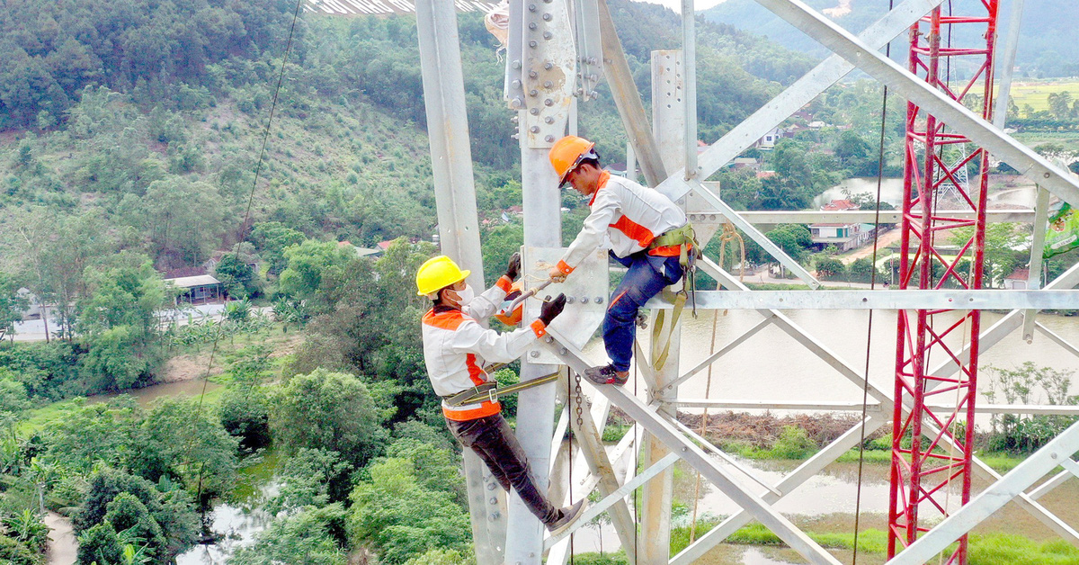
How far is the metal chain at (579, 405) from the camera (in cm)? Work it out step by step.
Edges: (577, 374), (580, 431)
Real size ≈ 34.2 cm
Apparent size = √((580 - 577)² + (431 - 374)²) = 57 px
Focal length ≈ 880 px
Distance from the camera = focal length × real size / apparent size = 880 × 34.2 / 57 = 528.0 cm
